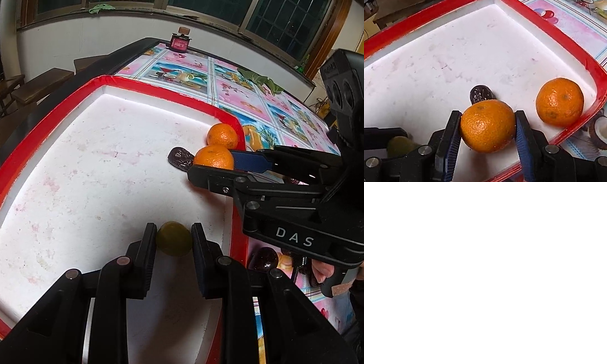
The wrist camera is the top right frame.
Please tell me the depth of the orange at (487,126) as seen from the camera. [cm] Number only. 10
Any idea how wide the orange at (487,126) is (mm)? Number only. 33
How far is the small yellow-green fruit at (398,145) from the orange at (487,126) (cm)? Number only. 7
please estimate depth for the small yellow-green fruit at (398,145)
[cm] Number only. 12
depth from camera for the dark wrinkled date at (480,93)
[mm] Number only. 139
